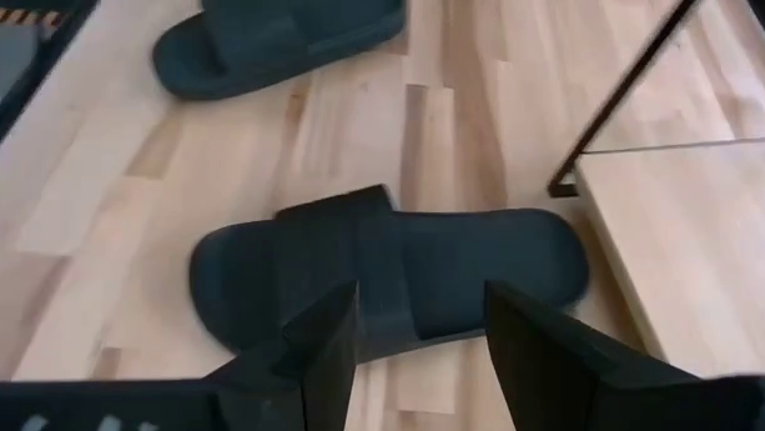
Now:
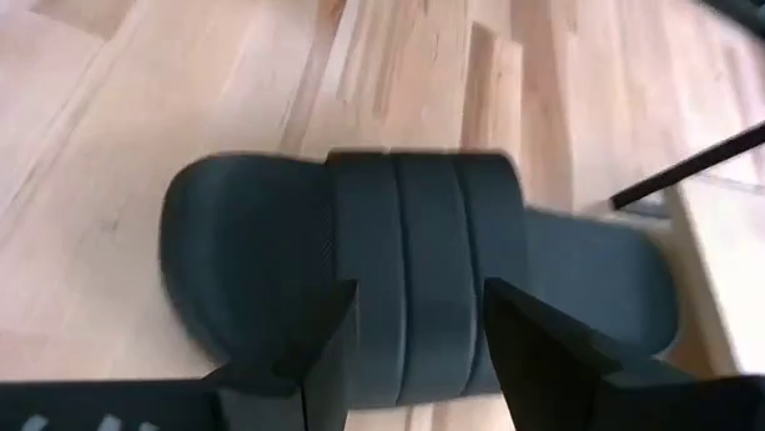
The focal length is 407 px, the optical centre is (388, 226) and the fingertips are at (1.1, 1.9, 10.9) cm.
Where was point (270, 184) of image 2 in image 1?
[248, 238]
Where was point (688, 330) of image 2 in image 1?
[605, 283]
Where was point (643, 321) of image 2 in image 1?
[556, 281]
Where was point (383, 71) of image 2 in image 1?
[335, 145]
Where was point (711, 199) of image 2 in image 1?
[613, 169]
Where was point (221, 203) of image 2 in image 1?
[220, 257]
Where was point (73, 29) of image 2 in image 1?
[143, 179]
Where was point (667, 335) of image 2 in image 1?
[576, 286]
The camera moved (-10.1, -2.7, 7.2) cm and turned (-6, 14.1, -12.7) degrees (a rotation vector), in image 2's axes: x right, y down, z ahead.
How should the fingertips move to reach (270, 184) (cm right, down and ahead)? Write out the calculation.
In image 1: (248, 238)
Lens distortion: small
Corrected for the turn = (248, 238) rotated by (6, -14.1, 12.7) degrees = (128, 147)
Disparity in x = 128 - 270 = -142 px
Pixels from centre = 128 - 388 = -260 px
Depth = (focal length * move right - pixels from centre * move ahead) / disparity = (407 * (-10.1) - (-260) * 7.2) / (-142) = (-4110.7 - (-1872)) / (-142) = -2238.7 / (-142) = 15.8 cm
Right of the camera = (x - centre x) * depth / focal length = (270 - 388) * 15.8 / 407 = -4.6 cm
Down from the camera = (y - centre y) * depth / focal length = (184 - 226) * 15.8 / 407 = -1.6 cm
From the fingertips = (right, down, depth) - fingertips = (-4.6, -1.6, 15.8) - (1.1, 1.9, 10.9) = (-5.7, -3.5, 4.9) cm
Is that point where the fingertips would close? no
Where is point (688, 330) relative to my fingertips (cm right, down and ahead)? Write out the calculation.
In image 1: (605, 283)
Lens distortion: small
Corrected for the turn = (605, 283) rotated by (6, -14.1, 12.7) degrees = (477, 268)
Disparity in x = 477 - 688 = -211 px
Pixels from centre = 477 - 388 = 89 px
Depth = (focal length * move right - pixels from centre * move ahead) / disparity = (407 * (-10.1) - 89 * 7.2) / (-211) = (-4110.7 - 640.8) / (-211) = -4751.5 / (-211) = 22.5 cm
Right of the camera ~ 16.8 cm
Down from the camera ~ 5.9 cm
From the fingertips = (right, down, depth) - fingertips = (16.8, 5.9, 22.5) - (1.1, 1.9, 10.9) = (15.7, 4.0, 11.6) cm
Is that point where the fingertips would close? no
